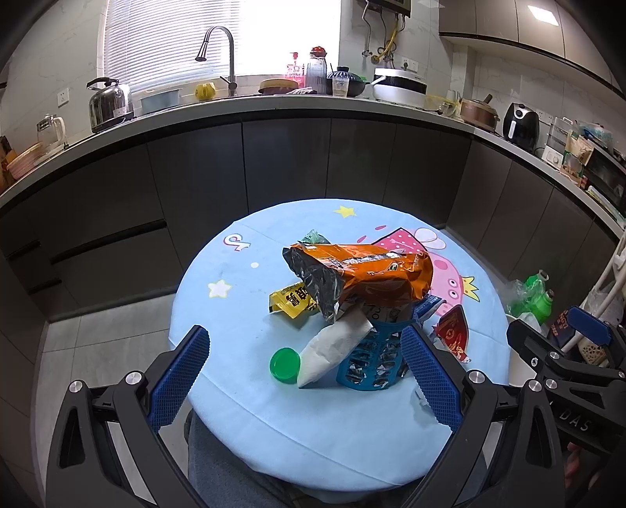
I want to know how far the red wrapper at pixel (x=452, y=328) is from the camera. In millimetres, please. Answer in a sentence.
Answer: I'd estimate 270 mm.
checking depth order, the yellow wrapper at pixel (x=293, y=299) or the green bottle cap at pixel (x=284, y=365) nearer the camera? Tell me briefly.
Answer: Closer: the green bottle cap
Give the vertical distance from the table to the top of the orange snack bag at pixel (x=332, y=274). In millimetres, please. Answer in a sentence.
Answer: It reaches 144 mm.
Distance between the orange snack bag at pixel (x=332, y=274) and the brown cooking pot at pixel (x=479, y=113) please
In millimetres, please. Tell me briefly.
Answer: About 1706 mm.
